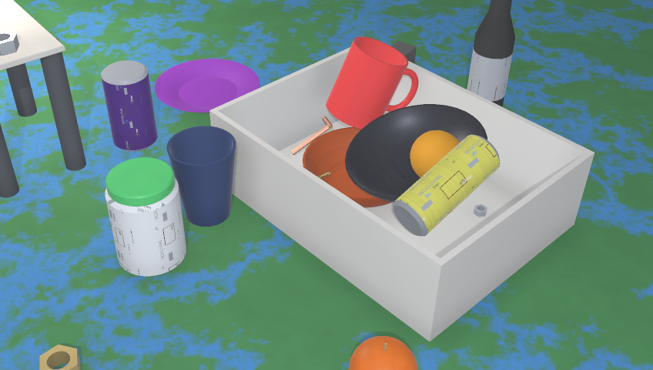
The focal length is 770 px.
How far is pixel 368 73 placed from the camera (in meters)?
1.058

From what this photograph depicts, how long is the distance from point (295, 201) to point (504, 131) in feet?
1.018

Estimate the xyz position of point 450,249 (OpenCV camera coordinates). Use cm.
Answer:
(16.0, 8.3, 99.3)

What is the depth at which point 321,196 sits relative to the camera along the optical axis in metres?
0.914

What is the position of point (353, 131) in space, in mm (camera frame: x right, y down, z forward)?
(39, -78, 1126)

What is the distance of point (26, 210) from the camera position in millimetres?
1042

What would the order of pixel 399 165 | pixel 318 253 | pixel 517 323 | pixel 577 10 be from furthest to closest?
pixel 577 10 > pixel 399 165 > pixel 318 253 > pixel 517 323

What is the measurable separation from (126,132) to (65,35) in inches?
16.45

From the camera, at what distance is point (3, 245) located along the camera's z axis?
98.7cm

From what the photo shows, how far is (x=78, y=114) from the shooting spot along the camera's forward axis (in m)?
1.229

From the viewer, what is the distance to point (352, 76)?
1.071 m

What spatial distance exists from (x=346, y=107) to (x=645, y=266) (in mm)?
447

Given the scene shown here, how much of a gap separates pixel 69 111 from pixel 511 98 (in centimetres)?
70.6

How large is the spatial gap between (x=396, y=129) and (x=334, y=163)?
0.351 ft

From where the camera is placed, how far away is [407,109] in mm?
1067

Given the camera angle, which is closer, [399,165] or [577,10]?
[399,165]

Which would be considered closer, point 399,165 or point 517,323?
point 517,323

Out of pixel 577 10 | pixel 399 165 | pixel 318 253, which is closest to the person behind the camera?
pixel 318 253

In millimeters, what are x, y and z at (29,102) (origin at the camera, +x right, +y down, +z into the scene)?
(-467, -129, 1211)

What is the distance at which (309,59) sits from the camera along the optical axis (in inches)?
54.43

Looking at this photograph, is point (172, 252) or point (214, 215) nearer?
point (172, 252)

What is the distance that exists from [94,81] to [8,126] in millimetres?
173

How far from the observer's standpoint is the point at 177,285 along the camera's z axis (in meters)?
0.937
